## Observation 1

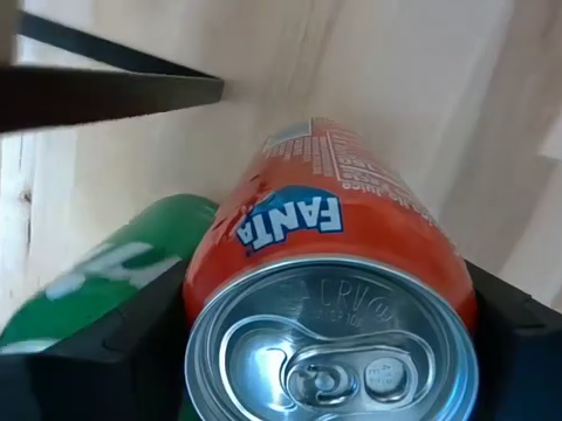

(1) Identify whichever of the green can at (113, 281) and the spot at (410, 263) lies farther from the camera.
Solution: the green can at (113, 281)
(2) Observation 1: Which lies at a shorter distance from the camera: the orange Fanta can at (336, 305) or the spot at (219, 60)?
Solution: the orange Fanta can at (336, 305)
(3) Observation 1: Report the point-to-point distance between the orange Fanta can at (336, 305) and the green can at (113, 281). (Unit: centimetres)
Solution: 6.5 cm
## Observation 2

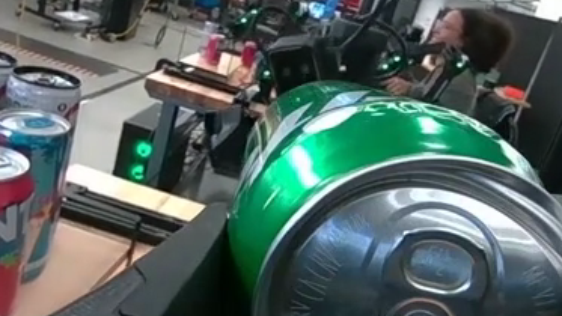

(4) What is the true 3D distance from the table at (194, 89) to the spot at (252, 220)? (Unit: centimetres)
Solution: 183.5 cm
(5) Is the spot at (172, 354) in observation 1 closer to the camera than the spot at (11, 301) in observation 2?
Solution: yes
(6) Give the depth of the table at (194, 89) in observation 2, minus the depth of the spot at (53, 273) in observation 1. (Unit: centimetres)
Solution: 165.3 cm
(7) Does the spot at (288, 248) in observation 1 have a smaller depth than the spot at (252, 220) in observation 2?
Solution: yes
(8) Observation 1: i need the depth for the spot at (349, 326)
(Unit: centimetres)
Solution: 6.4 cm
